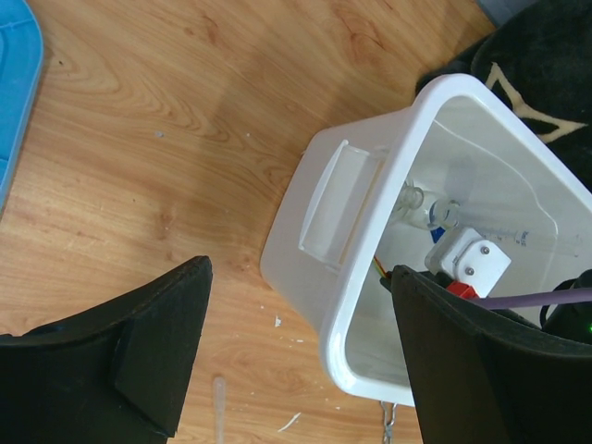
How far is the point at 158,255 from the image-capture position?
1.105ft

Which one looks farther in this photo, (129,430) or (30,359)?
(129,430)

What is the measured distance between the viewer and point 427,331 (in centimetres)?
10.6

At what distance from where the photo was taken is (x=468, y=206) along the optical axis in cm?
47.7

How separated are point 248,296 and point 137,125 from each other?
19.9 cm

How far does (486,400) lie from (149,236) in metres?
0.313

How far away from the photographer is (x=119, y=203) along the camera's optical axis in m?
0.314

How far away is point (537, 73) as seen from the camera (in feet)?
1.307

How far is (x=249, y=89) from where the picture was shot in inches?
13.83

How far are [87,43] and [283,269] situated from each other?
24.5 centimetres

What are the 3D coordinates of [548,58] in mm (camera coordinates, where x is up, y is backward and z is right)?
(181, -388, 269)

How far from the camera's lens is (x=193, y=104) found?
330 mm

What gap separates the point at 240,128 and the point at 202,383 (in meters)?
0.267

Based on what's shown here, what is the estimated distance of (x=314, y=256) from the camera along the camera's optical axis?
0.251 m

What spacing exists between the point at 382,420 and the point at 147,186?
1.495 feet

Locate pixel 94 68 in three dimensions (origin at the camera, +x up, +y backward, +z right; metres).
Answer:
(0.126, -0.289, -0.167)

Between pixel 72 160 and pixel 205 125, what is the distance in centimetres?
11.5

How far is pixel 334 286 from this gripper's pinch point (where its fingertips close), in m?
0.098

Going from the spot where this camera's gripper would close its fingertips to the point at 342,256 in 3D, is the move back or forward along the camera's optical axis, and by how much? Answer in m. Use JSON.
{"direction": "forward", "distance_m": 0.089}

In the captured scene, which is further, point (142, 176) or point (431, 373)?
point (142, 176)

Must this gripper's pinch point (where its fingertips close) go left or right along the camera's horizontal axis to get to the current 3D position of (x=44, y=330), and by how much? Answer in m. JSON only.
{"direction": "left", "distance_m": 0.053}

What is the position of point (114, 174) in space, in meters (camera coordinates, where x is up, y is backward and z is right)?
(0.044, -0.308, -0.161)

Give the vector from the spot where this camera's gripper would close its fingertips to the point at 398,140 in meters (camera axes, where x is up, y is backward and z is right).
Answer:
(0.073, -0.080, 0.062)

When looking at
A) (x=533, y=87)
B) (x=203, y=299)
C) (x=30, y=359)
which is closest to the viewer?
(x=30, y=359)

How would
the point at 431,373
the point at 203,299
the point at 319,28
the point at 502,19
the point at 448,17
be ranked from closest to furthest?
1. the point at 431,373
2. the point at 203,299
3. the point at 319,28
4. the point at 448,17
5. the point at 502,19

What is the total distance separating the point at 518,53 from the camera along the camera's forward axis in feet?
1.341

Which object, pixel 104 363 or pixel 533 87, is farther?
pixel 533 87
